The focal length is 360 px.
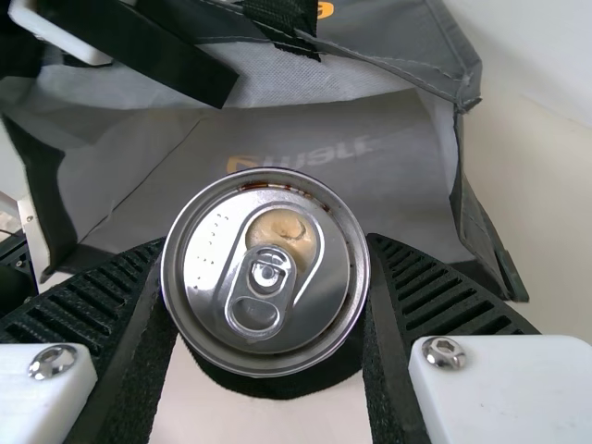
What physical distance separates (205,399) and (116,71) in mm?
277

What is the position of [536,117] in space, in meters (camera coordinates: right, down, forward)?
(0.266, -0.116, 0.399)

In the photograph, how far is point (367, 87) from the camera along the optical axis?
7.81 inches

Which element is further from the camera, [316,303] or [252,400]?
[252,400]

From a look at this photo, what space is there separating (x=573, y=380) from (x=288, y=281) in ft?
0.193

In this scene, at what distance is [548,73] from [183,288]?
17.25 inches

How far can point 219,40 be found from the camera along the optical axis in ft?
0.636

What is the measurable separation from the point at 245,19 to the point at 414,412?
0.183 meters

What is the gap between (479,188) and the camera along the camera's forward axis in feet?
1.221

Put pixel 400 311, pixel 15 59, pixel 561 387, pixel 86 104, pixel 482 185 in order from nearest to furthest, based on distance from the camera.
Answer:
pixel 561 387, pixel 400 311, pixel 15 59, pixel 86 104, pixel 482 185

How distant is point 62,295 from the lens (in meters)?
0.084

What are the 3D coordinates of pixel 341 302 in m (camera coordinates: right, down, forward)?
(0.012, 0.021, 0.095)

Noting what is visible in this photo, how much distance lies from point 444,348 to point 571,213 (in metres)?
0.355

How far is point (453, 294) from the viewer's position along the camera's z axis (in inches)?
3.34

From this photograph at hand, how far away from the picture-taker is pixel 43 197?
20.5 centimetres

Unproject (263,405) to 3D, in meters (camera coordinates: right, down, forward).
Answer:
(-0.029, 0.160, 0.314)

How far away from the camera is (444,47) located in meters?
0.174

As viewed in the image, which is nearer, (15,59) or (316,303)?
(316,303)

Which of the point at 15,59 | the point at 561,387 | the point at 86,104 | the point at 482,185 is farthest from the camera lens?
the point at 482,185

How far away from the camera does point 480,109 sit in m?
0.424

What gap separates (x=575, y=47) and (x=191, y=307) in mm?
421

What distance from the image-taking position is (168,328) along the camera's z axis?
98 mm
